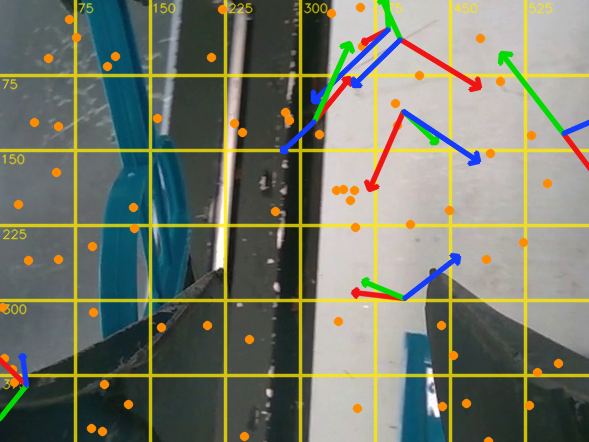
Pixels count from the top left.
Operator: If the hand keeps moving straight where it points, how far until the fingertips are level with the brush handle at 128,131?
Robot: 0.019 m
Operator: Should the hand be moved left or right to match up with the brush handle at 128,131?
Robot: Left
